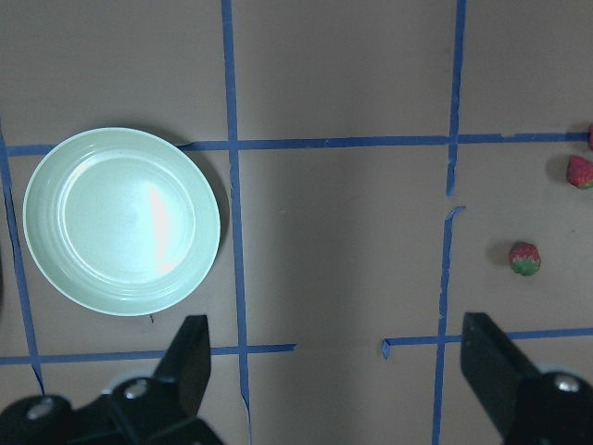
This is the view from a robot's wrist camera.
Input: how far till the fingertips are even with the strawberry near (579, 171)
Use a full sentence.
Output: The along-axis distance from the fingertips to the strawberry near (579, 171) works out to 32.7 cm.
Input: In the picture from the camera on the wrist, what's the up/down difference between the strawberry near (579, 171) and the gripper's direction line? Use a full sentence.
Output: Measured in the wrist cam image, the strawberry near (579, 171)'s vertical distance from the end effector's aim line is 2.7 cm up.
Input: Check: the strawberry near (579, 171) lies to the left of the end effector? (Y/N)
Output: N
